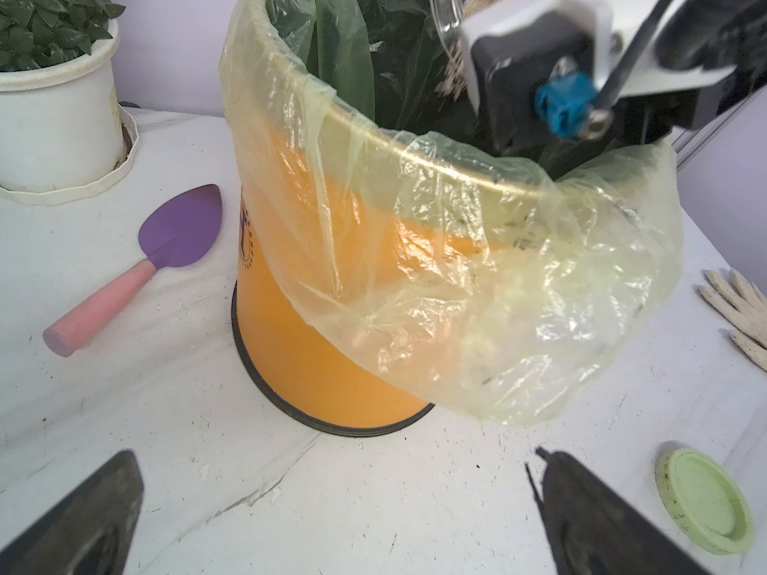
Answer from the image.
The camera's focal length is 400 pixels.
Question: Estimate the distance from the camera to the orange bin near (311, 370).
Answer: about 11.0 inches

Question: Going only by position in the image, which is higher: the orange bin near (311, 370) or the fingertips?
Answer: the orange bin near (311, 370)

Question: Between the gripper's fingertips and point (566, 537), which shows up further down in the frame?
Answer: point (566, 537)

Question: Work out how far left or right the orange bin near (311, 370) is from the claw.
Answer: left 1.0 inches

